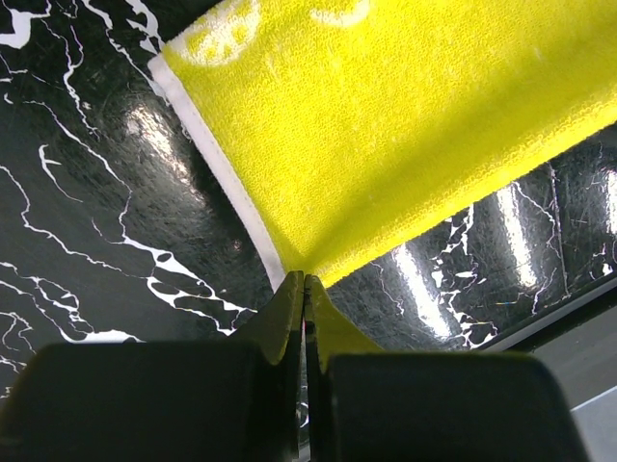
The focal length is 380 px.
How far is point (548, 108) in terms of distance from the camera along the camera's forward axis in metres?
0.135

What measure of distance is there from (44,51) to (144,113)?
0.126 ft

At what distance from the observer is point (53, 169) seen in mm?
159

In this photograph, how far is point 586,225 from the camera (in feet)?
0.818

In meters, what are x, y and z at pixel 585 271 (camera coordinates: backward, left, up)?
(-0.273, -0.203, -0.028)

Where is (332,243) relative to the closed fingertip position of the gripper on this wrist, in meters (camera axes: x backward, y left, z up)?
(-0.007, -0.011, 0.015)

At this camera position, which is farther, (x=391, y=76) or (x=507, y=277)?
(x=507, y=277)

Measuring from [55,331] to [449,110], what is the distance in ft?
0.728

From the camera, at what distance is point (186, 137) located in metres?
0.165

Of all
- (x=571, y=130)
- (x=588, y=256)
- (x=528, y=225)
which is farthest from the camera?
(x=588, y=256)

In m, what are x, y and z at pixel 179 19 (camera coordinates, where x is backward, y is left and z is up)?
(-0.143, 0.050, 0.083)

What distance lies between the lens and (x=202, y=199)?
0.180 m

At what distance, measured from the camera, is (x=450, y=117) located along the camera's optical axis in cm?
15.2

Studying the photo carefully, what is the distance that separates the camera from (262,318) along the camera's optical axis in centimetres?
9.6

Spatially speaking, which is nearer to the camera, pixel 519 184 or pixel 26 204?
pixel 26 204

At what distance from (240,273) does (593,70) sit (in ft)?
0.581

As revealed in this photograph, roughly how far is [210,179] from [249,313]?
0.096 meters

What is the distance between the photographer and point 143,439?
3.2cm

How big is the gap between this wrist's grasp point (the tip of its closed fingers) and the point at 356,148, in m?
0.059

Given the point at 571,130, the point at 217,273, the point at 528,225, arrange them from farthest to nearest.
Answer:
the point at 528,225, the point at 217,273, the point at 571,130

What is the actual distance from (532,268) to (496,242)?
0.146 feet

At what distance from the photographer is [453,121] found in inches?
5.96

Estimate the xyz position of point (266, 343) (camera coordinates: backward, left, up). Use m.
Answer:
(-0.078, 0.009, -0.022)

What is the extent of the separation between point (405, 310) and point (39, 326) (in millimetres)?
212

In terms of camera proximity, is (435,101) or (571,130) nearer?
(571,130)

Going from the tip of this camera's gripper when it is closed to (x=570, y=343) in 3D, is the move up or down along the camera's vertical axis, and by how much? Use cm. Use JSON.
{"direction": "down", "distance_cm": 7.2}

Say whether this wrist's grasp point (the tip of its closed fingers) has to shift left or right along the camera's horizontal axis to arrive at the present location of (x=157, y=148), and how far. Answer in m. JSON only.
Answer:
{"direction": "left", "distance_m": 0.065}
